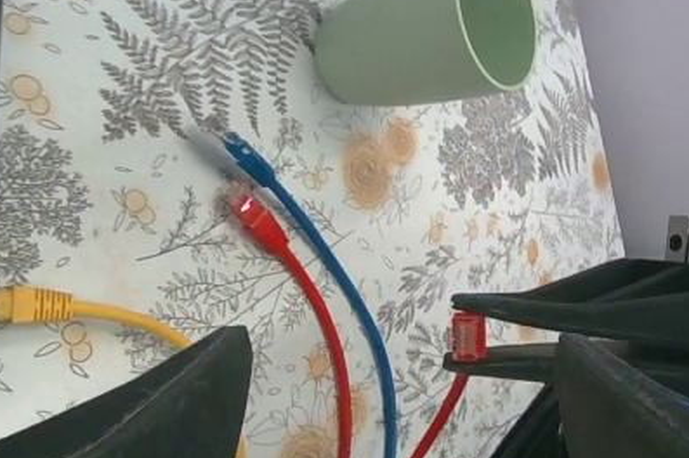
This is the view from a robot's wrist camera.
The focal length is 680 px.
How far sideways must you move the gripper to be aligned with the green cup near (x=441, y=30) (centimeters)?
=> right: 1.6
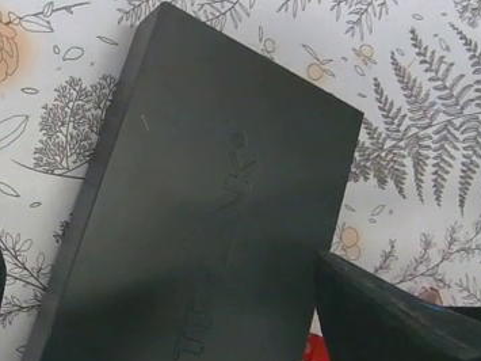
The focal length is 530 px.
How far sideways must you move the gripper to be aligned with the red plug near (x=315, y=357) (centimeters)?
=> right: 6.5
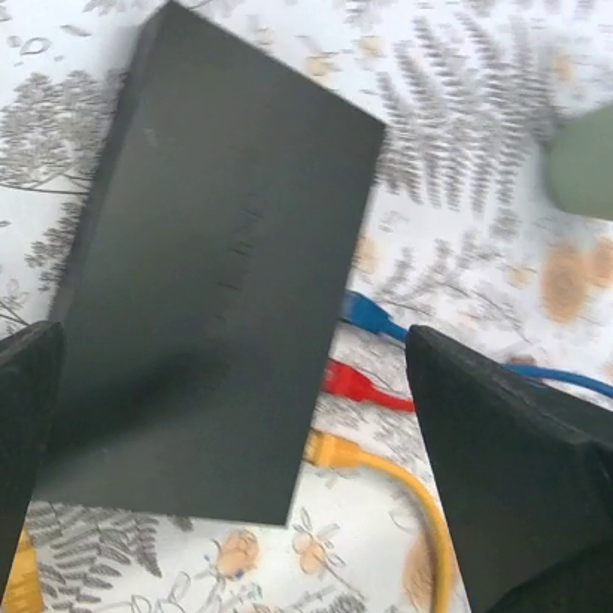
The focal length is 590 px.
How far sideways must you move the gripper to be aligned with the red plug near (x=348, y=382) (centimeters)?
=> right: 4.5
